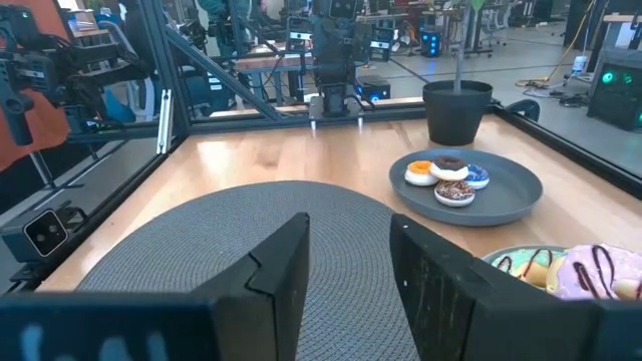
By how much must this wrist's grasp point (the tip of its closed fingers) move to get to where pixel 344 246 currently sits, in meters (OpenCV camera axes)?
(0.014, 0.055, 0.254)

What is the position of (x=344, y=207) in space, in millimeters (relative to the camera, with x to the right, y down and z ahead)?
(30, 35, 437)

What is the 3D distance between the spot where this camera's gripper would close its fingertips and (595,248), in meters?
0.217

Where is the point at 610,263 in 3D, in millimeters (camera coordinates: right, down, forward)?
(193, 56, 217)

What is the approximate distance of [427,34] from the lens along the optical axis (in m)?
4.243

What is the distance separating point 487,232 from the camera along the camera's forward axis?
1.214ft

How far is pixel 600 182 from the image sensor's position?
0.447 m

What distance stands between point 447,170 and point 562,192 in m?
0.155

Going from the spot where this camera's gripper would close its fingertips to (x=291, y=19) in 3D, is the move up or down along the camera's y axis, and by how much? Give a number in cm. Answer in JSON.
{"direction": "up", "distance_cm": 28.5}

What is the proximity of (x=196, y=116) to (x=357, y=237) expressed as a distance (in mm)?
585

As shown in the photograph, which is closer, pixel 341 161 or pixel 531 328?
pixel 531 328

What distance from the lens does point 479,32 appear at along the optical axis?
477.0 cm

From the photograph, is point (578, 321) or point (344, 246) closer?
point (578, 321)

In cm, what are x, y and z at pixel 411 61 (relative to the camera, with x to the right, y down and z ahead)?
(117.8, -157.0, 428.3)

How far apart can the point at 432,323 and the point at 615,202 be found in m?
0.474

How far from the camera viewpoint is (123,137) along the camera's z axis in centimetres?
77.3

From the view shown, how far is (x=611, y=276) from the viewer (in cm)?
21.2

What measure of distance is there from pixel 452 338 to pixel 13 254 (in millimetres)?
467

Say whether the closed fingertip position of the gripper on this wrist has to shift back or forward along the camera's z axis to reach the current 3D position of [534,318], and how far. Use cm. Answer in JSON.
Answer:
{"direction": "back", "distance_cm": 6.5}

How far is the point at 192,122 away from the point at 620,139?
347.0cm

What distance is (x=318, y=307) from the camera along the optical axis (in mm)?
290

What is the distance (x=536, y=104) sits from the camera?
699 mm

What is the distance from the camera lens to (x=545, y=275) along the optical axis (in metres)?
0.267

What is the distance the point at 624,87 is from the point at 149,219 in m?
4.038

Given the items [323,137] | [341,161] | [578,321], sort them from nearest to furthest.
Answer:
[578,321] < [341,161] < [323,137]

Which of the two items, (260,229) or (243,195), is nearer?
(260,229)

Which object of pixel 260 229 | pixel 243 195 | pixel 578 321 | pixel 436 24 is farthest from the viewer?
pixel 436 24
